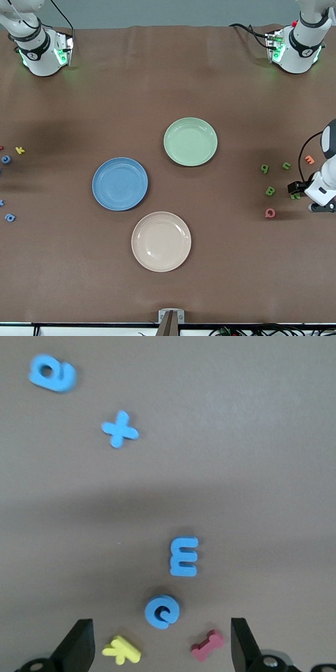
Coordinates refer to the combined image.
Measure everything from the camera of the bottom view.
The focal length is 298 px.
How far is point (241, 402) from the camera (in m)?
0.25
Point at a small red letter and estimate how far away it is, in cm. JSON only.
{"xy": [206, 645], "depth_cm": 28.9}
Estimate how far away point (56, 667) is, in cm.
11.5
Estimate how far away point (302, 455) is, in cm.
25.5
